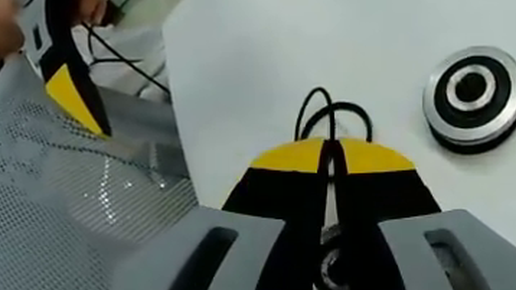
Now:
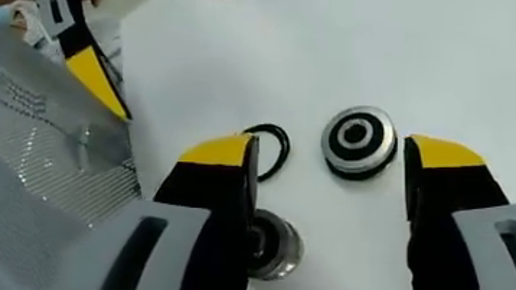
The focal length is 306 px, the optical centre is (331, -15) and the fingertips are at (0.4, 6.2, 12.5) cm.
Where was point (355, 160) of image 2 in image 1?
[475, 127]
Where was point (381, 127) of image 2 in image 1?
[505, 74]
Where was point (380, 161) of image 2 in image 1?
[509, 123]
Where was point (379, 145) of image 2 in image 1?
[507, 100]
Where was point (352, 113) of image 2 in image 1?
[461, 59]
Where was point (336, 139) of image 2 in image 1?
[445, 99]
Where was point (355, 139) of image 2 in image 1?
[472, 95]
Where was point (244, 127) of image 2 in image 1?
[311, 111]
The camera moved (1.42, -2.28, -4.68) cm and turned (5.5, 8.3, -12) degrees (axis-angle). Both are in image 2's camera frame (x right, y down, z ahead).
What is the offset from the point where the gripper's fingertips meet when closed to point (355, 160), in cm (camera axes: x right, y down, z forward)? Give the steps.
Same point in image 1: (475, 127)
Lens distortion: too large to triangulate
Depth by eye ≈ 14.0 cm
Right of the camera ≈ 1.2 cm
Down from the camera ≈ 9.1 cm
From the fingertips = (right, down, depth) - fingertips = (1.2, 9.1, 14.0) - (0.4, 6.2, 12.5) = (0.8, 2.9, 1.5) cm
Is that point where the fingertips would close? no
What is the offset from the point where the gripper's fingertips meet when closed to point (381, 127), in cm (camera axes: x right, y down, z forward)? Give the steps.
Same point in image 1: (505, 74)
Lens distortion: too large to triangulate
Depth by eye ≈ 15.2 cm
Right of the camera ≈ 2.7 cm
Down from the camera ≈ 7.7 cm
From the fingertips = (right, down, depth) - fingertips = (2.7, 7.7, 15.2) - (0.4, 6.2, 12.5) = (2.3, 1.5, 2.7) cm
Is that point where the fingertips would close? no
